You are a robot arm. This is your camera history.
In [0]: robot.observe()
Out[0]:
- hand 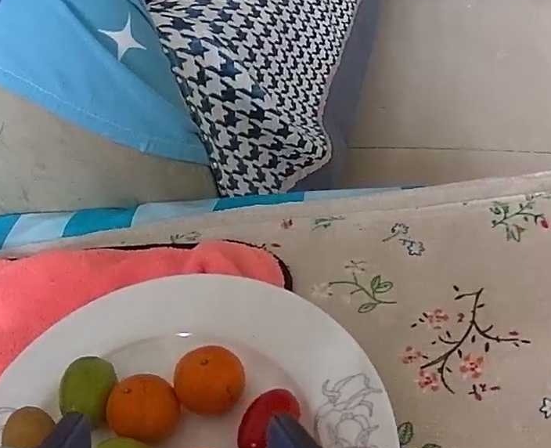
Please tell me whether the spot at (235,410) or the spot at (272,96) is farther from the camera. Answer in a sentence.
The spot at (272,96) lies farther out.
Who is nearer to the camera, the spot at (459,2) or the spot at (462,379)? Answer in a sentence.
The spot at (462,379) is in front.
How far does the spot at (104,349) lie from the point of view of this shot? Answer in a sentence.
The camera is 10.9 inches from the spot at (104,349).
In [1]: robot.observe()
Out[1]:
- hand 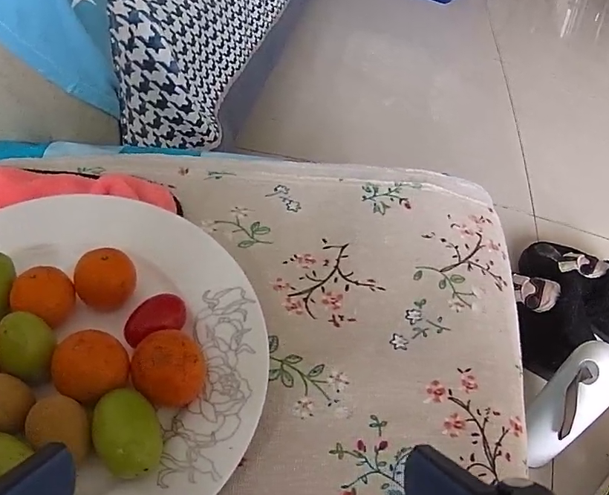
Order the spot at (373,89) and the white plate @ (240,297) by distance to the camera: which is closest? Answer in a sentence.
The white plate @ (240,297) is the nearer one.
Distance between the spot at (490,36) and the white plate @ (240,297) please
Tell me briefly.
About 56.2 inches apart.
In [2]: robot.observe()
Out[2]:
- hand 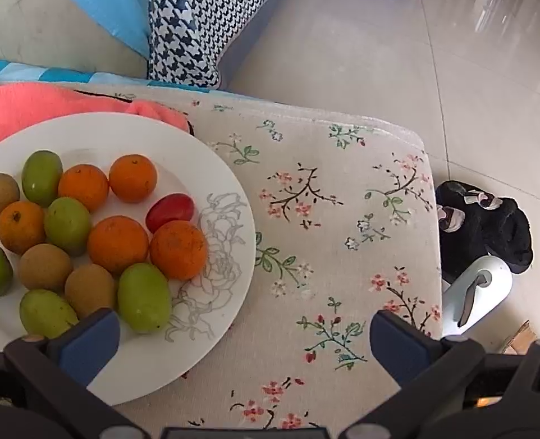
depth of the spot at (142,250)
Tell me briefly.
8.4 inches from the camera.
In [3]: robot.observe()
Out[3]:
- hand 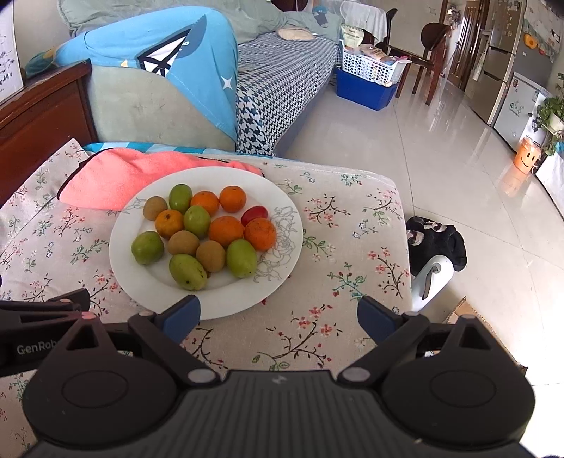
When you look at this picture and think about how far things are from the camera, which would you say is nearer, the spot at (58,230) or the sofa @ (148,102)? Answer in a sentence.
The spot at (58,230) is closer.
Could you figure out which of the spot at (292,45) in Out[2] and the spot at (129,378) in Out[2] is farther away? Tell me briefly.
Looks like the spot at (292,45) in Out[2].
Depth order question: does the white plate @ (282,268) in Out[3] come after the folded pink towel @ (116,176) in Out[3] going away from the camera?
Nope.
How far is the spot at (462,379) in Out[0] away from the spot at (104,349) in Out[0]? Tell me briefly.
~6.7 inches
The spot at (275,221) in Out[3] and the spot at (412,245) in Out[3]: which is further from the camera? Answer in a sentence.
It's the spot at (412,245) in Out[3].
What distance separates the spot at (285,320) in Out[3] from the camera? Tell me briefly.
Roughly 8.7 inches from the viewpoint.
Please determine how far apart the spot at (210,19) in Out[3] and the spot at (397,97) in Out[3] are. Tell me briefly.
Roughly 80.8 inches.
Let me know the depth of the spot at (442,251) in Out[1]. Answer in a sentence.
I'd say 12.4 inches.
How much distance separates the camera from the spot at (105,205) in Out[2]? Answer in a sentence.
Its depth is about 9.7 inches.
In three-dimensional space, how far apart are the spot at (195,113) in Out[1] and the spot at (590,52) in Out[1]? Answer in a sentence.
The distance is about 59.3 inches.
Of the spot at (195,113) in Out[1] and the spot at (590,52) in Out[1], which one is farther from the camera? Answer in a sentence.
I'd go with the spot at (590,52) in Out[1].
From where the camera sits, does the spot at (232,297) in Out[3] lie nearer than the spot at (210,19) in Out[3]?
Yep.
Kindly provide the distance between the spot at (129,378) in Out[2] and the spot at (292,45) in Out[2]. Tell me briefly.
Just about 41.6 inches.
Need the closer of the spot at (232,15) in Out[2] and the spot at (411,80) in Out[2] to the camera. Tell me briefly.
Looks like the spot at (232,15) in Out[2].
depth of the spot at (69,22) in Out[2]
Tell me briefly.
Somewhere near 12.6 inches.
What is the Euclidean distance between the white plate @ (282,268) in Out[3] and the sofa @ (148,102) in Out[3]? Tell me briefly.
Estimated: 14.5 inches.
